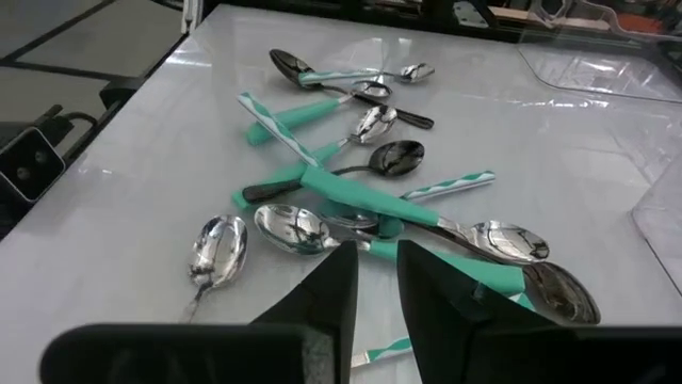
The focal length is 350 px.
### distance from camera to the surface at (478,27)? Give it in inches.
~21.8 in.

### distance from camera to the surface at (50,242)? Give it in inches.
~9.1 in.

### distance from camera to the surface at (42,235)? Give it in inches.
~9.2 in.

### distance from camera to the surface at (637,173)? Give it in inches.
~14.0 in.

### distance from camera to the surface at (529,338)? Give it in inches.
~1.7 in.

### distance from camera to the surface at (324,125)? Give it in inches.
~14.0 in.

